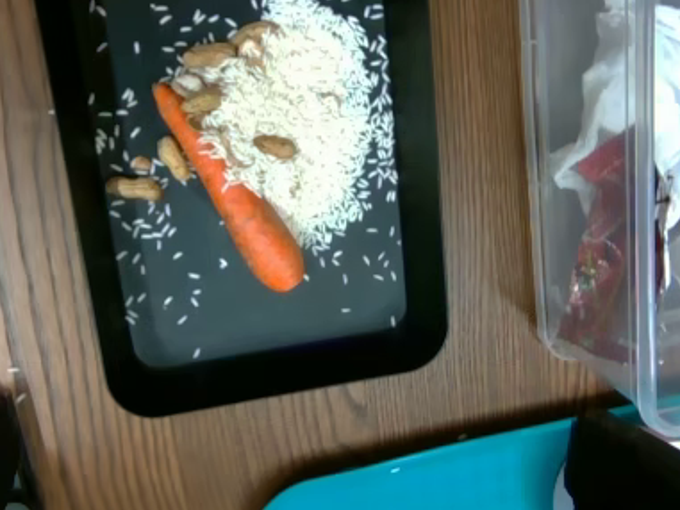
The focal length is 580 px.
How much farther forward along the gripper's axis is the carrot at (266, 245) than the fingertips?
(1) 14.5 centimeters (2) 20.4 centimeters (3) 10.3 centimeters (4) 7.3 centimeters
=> (2) 20.4 centimeters
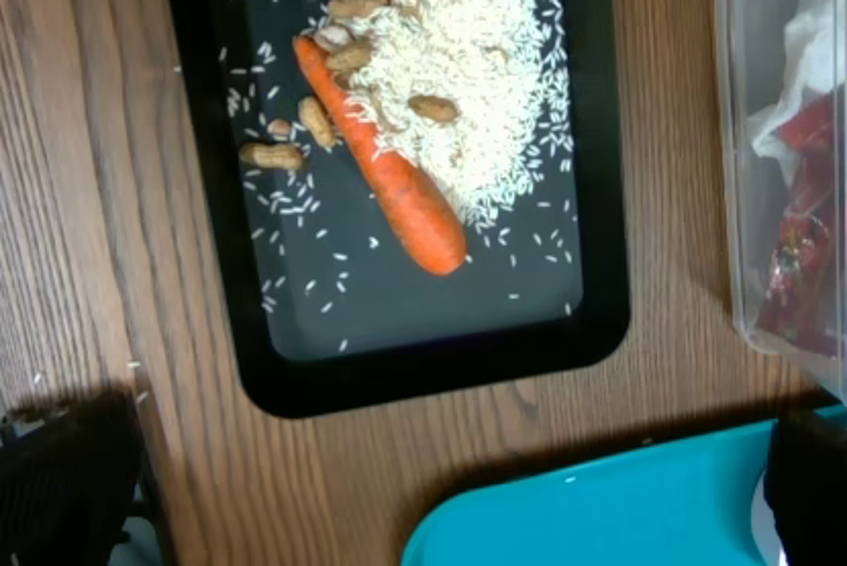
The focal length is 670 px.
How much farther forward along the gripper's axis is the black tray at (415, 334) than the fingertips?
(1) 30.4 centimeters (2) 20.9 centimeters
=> (2) 20.9 centimeters
